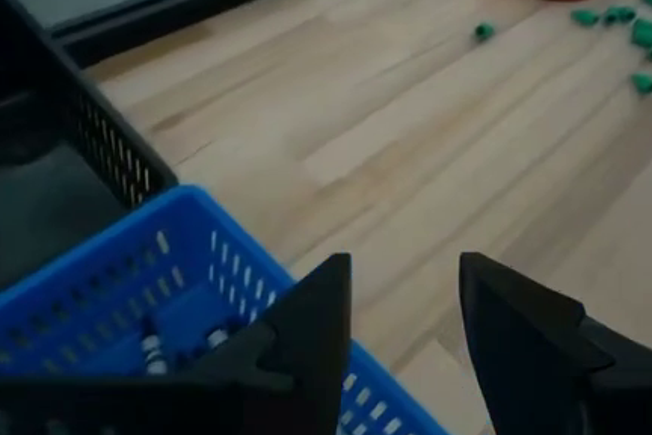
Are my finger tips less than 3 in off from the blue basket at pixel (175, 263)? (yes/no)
no
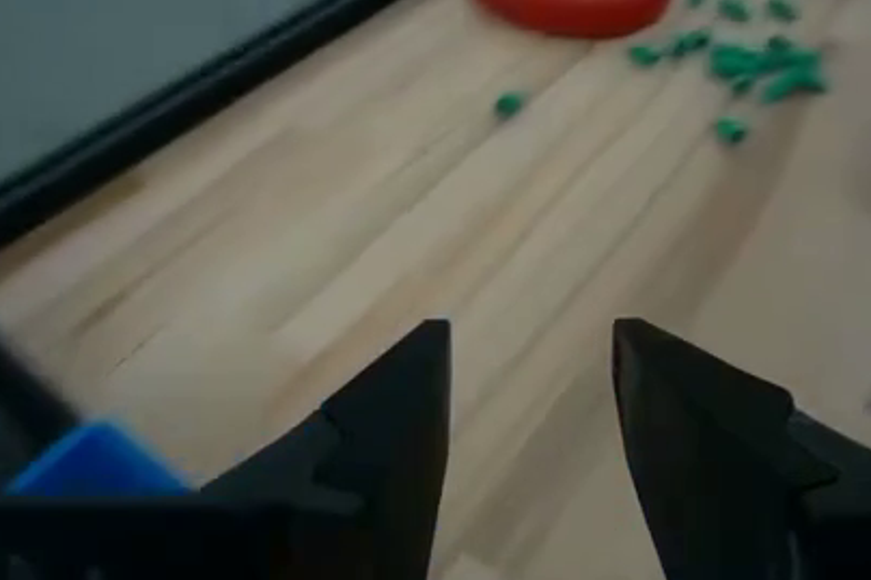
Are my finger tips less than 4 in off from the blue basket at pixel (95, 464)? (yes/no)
no
